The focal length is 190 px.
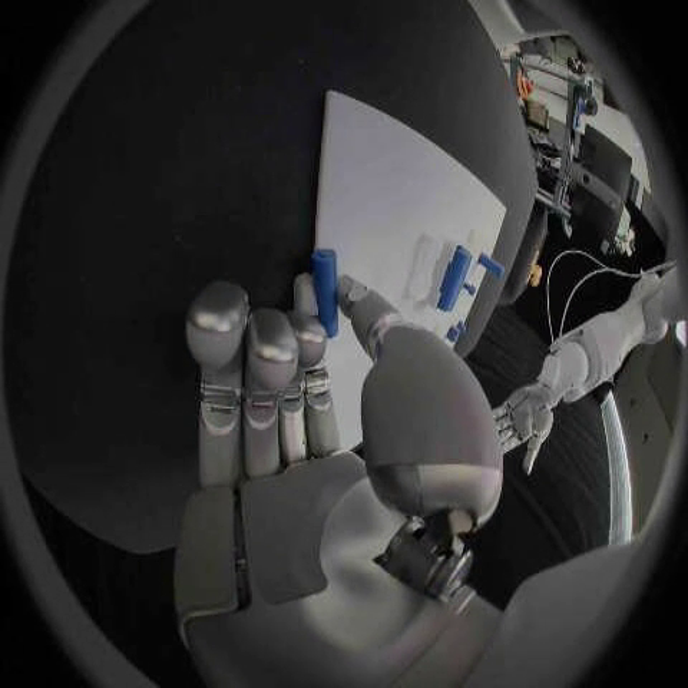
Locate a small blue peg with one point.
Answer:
(326, 287)

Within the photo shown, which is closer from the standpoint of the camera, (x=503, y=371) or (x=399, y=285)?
(x=399, y=285)

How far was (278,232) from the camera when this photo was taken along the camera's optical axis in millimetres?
101

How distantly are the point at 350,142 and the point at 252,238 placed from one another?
7.3cm

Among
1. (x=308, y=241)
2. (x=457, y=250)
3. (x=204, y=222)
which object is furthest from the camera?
(x=457, y=250)

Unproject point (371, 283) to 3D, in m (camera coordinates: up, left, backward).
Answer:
(0.041, -0.028, -0.158)

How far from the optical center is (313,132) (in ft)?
0.259

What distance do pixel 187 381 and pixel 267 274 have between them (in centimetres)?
8.6

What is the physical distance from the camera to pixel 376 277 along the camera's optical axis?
157 mm

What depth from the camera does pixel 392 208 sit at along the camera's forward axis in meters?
0.129

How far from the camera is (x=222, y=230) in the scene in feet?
0.271

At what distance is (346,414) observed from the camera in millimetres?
246

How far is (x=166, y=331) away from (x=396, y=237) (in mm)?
174

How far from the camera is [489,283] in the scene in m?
0.388

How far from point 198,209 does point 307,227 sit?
63 millimetres

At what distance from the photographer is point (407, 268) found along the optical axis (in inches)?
6.79

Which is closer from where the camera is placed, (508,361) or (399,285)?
(399,285)

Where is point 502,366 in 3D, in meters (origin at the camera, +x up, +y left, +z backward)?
(-0.158, -1.396, -1.278)
